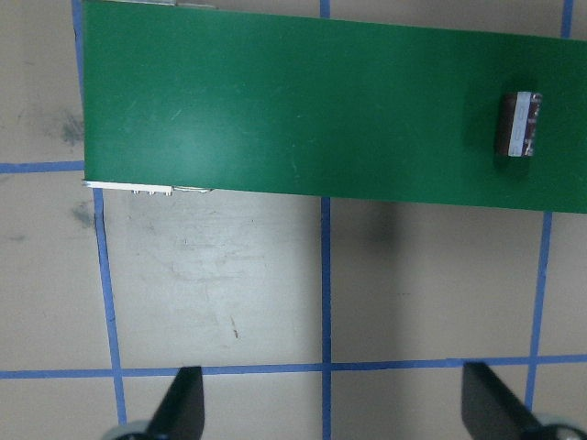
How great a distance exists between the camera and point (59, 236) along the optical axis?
45.7cm

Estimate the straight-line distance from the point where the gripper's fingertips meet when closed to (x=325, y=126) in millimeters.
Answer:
255

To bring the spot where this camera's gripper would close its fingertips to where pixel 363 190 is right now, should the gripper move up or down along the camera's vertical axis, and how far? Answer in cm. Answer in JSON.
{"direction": "up", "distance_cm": 8.5}

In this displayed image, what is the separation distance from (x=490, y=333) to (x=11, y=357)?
0.550 metres

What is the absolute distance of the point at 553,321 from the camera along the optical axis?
0.486m

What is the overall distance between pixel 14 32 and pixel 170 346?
0.363 meters

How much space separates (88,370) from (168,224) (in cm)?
20.0

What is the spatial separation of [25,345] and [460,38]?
0.552 metres

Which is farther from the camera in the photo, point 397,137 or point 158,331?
point 158,331

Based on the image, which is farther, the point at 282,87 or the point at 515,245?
the point at 515,245

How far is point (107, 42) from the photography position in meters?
0.356

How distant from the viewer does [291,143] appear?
37.4 cm

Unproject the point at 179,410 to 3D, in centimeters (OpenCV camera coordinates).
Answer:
(-3.3, 5.3, 11.8)

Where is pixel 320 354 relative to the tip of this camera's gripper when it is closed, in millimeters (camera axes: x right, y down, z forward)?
(15, 97, 328)

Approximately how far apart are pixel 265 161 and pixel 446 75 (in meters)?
0.175

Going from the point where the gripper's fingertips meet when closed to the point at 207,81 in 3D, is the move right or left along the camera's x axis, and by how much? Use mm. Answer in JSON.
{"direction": "left", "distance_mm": 89}

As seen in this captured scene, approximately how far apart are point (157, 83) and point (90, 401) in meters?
0.375

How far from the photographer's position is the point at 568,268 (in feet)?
1.558

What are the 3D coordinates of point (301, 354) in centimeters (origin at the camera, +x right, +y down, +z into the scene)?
(0.4, 15.5, 48.8)

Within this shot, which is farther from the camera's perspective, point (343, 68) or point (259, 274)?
point (259, 274)

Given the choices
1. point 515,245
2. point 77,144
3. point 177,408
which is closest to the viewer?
point 177,408

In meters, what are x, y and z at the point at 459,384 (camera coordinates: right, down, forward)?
(0.190, 0.195, 0.499)

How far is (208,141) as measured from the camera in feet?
1.219

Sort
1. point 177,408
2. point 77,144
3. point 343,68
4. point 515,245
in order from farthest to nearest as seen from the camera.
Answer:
point 515,245 → point 77,144 → point 343,68 → point 177,408

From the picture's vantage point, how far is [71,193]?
44.9 centimetres

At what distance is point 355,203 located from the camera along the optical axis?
457 mm

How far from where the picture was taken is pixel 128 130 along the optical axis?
36.8 cm
